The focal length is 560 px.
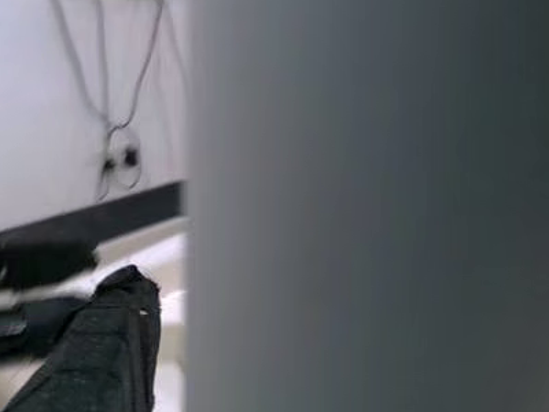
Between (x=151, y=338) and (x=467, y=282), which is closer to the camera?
(x=467, y=282)

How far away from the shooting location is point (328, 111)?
0.045m

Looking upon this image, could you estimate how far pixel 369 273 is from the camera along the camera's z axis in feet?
0.157

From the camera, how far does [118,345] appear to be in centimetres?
7.4

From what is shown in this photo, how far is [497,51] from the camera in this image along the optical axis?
4.4cm

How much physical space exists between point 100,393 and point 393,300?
1.53 inches

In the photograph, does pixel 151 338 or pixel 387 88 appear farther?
pixel 151 338

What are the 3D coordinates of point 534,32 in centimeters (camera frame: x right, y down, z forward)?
(1.9, -1.3, 4.4)

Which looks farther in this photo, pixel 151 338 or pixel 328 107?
pixel 151 338

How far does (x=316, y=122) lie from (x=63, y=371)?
0.047 meters

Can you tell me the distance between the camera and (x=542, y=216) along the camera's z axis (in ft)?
0.152

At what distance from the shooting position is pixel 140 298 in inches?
3.65

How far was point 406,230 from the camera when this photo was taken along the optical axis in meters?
0.046

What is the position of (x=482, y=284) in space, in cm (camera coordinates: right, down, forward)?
(1.7, 0.6, 4.7)

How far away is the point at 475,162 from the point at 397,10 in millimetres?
13

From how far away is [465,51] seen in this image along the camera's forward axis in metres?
0.044

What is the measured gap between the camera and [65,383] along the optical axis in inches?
2.63

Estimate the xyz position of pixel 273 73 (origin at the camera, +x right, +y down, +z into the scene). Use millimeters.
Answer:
(0, -11, 46)
